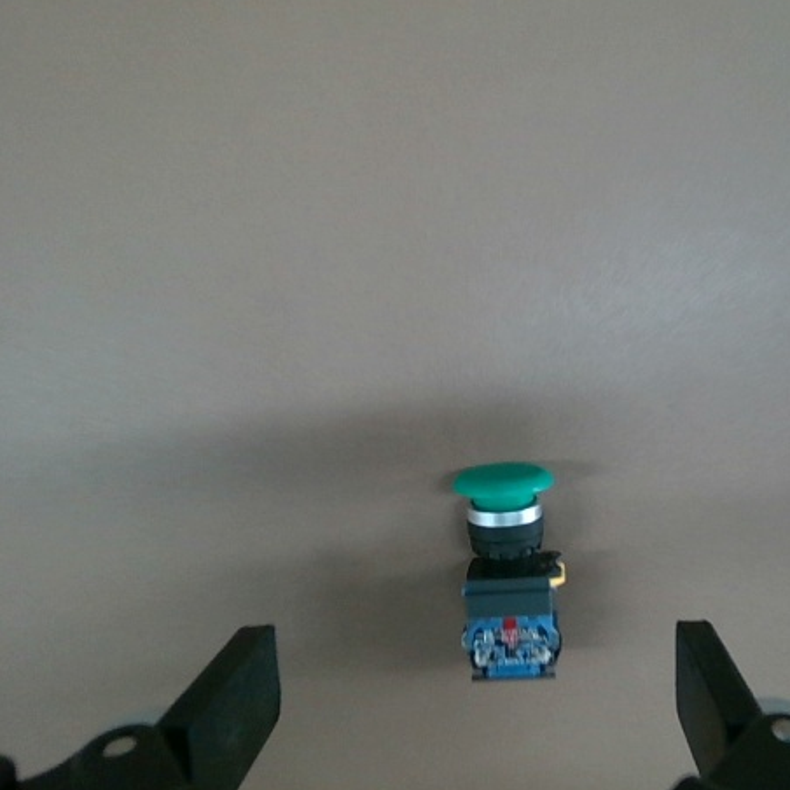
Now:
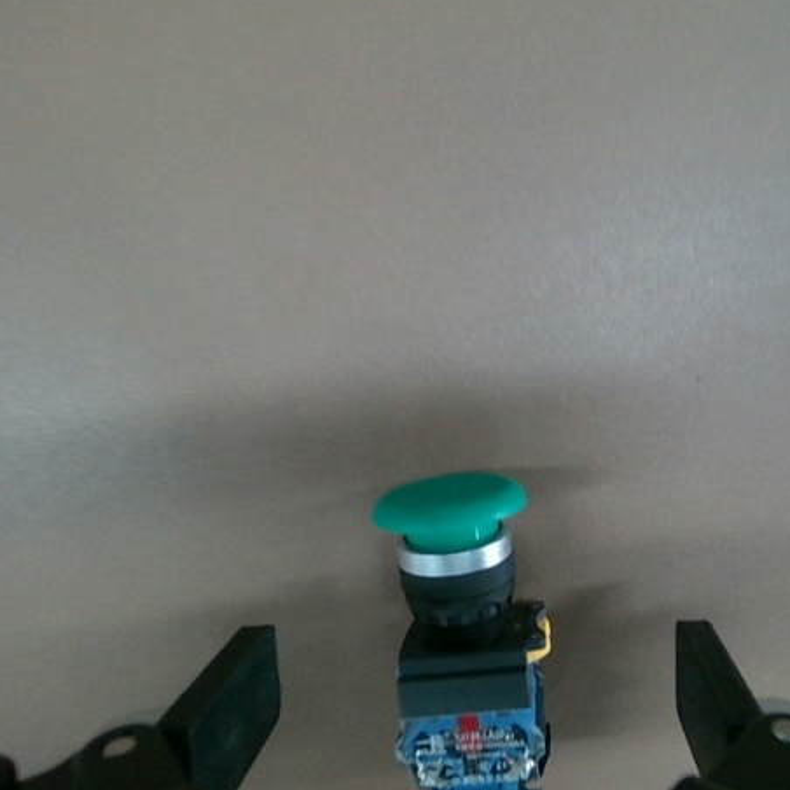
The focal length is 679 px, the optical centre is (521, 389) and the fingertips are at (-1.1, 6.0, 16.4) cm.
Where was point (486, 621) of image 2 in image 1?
[524, 558]
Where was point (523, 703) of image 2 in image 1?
[546, 612]
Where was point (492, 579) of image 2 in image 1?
[529, 531]
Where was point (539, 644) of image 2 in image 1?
[557, 575]
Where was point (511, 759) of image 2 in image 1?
[536, 648]
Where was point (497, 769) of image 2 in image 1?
[527, 655]
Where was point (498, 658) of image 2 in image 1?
[531, 582]
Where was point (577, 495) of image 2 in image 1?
[586, 481]
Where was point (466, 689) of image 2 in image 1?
[509, 601]
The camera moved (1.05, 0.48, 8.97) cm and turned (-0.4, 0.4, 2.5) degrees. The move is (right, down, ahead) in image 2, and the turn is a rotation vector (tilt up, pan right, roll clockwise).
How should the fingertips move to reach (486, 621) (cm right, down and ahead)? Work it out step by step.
In image 1: (524, 558)
Lens distortion: small
Corrected for the turn = (524, 558) rotated by (0.4, -0.4, -2.5) degrees = (527, 553)
Shift in y = 553 − 621 = -68 px
Pixels from centre = 553 − 389 = 164 px
Depth = (focal length × move down − pixels from centre × move ahead) ÷ shift = (679 × 0.48 − 164 × 8.97) ÷ (-68) = (325.92 − 1471.08) ÷ (-68) = -1145.16 ÷ (-68) = 16.8 cm
Right of the camera = (x − centre x) × depth ÷ focal length = (486 − 521) × 16.8 ÷ 679 = -0.9 cm
Down from the camera = (y − centre y) × depth ÷ focal length = (621 − 389) × 16.8 ÷ 679 = 5.7 cm
From the fingertips = (right, down, depth) − fingertips = (-0.9, 5.7, 16.8) − (-1.1, 6.0, 16.4) = (0.2, -0.3, 0.4) cm
Would the fingertips close on that exact spot? yes
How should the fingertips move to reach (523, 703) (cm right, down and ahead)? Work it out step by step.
In image 1: (546, 612)
Lens distortion: small
Corrected for the turn = (546, 612) rotated by (0.4, -0.4, -2.5) degrees = (551, 606)
Shift in y = 606 − 703 = -97 px
Pixels from centre = 606 − 389 = 217 px
Depth = (focal length × move down − pixels from centre × move ahead) ÷ shift = (679 × 0.48 − 217 × 8.97) ÷ (-97) = (325.92 − 1946.49) ÷ (-97) = -1620.57 ÷ (-97) = 16.7 cm
Right of the camera = (x − centre x) × depth ÷ focal length = (523 − 521) × 16.7 ÷ 679 = 0.0 cm
Down from the camera = (y − centre y) × depth ÷ focal length = (703 − 389) × 16.7 ÷ 679 = 7.7 cm
From the fingertips = (right, down, depth) − fingertips = (0.0, 7.7, 16.7) − (-1.1, 6.0, 16.4) = (1.1, 1.7, 0.3) cm
Would the fingertips close on that exact spot? no
